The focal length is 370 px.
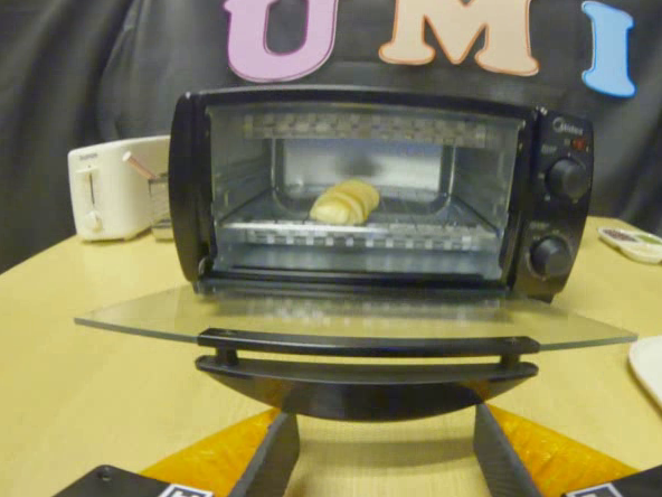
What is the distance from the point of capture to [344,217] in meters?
0.315

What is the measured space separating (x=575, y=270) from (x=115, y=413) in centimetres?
52.6

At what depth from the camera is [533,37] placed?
0.581 m

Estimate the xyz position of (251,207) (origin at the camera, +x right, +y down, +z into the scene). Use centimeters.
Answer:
(-8.3, -4.8, 37.1)

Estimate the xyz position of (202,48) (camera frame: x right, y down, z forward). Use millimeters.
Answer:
(-319, -523, 690)

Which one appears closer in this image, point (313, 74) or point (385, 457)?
point (385, 457)

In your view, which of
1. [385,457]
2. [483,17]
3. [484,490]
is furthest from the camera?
[483,17]

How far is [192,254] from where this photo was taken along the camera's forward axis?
10.86 inches

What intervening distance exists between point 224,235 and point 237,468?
227 mm

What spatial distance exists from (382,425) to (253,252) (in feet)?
0.693

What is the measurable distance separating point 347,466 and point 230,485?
9.4cm

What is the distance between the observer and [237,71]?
70.0 cm

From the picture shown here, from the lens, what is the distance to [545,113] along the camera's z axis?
23.6 centimetres

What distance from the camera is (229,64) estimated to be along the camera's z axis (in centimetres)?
69.7

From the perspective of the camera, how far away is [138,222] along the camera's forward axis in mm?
491

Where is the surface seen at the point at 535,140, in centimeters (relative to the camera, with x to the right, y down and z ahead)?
(15.6, -10.2, 24.6)

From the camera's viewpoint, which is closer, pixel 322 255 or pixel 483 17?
pixel 322 255

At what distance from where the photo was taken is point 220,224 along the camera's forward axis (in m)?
0.290

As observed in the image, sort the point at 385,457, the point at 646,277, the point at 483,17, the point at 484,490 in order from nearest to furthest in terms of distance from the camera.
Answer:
the point at 484,490, the point at 385,457, the point at 646,277, the point at 483,17

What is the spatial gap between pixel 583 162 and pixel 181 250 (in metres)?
0.336

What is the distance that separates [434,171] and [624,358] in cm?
34.3

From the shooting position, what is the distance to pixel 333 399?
105 mm

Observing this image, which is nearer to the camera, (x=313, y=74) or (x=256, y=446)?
(x=256, y=446)
